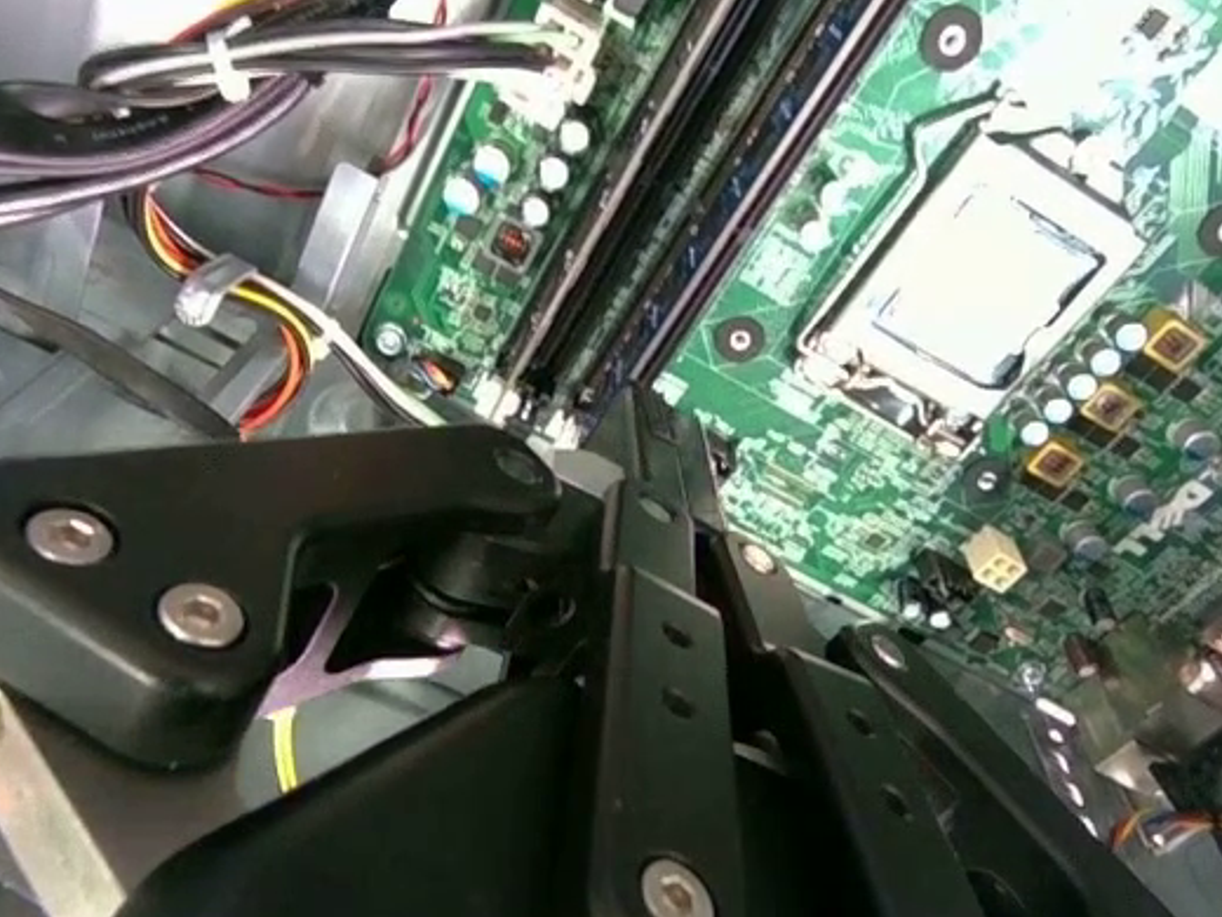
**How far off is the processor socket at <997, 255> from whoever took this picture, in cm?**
20.1 centimeters.

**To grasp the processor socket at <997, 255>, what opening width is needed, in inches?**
2.5 inches.

